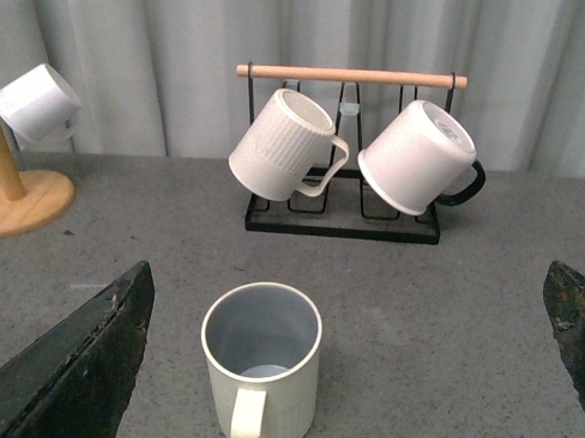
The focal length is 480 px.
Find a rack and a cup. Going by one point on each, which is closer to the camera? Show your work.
Rack: at (301, 216), depth ≈ 57.9 cm
Cup: at (260, 332), depth ≈ 38.0 cm
Depths: 38.0 < 57.9
Answer: cup
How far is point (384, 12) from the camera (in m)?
0.624
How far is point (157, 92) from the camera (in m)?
0.667
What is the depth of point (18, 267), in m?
0.499
